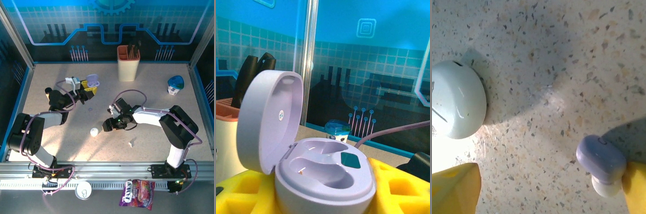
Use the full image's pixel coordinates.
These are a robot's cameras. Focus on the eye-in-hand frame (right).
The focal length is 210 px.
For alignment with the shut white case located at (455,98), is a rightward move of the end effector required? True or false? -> False
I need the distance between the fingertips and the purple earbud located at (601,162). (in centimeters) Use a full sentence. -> The gap from the gripper tips to the purple earbud located at (601,162) is around 2.3 cm.
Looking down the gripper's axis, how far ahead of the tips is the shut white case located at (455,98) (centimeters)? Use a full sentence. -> Along the tool axis, the shut white case located at (455,98) sits beyond the tool tip by 3.6 cm.
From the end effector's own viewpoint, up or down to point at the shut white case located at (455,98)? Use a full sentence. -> In image space, the end effector points at the shut white case located at (455,98) after moving up.
